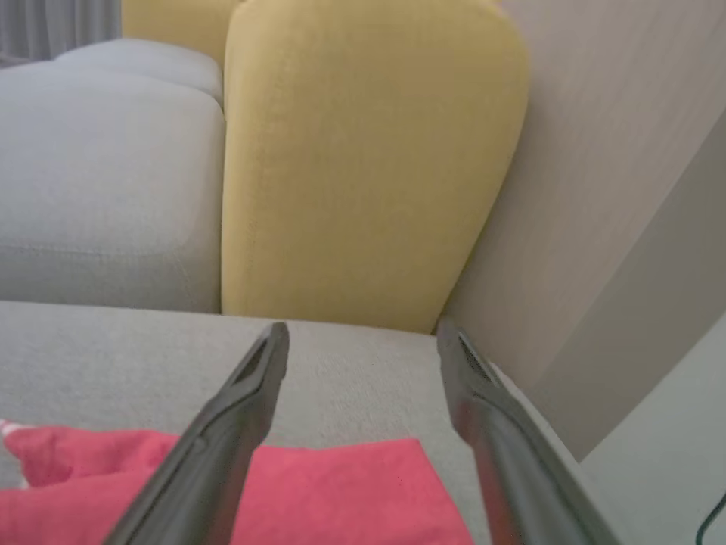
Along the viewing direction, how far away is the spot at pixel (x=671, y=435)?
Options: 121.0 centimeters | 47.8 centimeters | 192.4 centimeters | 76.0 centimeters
47.8 centimeters

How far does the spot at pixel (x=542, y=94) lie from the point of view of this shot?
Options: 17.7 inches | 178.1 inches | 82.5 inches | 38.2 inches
17.7 inches

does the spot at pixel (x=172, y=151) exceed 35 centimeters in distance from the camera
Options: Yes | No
Yes

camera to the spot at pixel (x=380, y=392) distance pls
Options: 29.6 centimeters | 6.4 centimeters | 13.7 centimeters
29.6 centimeters

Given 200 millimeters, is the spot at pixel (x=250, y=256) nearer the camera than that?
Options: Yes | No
No

